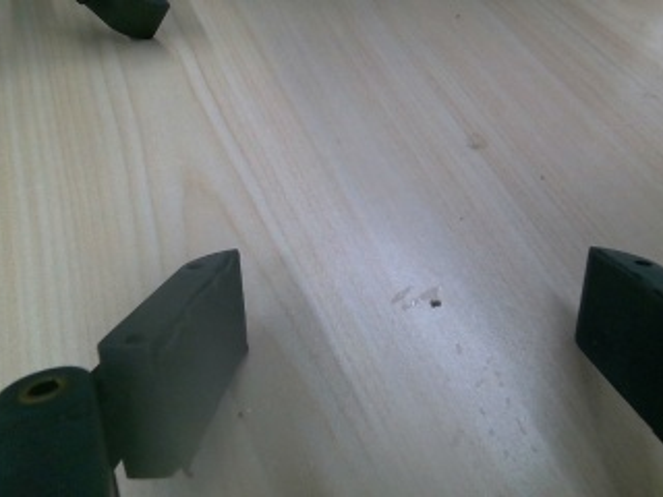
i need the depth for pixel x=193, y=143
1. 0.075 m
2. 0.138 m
2

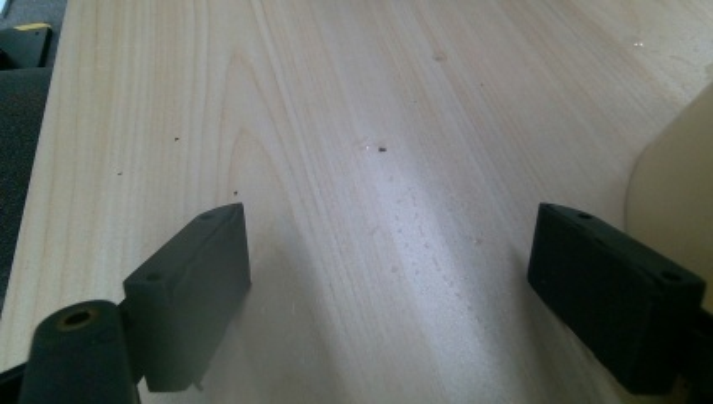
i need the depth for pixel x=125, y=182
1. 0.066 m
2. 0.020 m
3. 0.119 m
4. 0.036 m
3

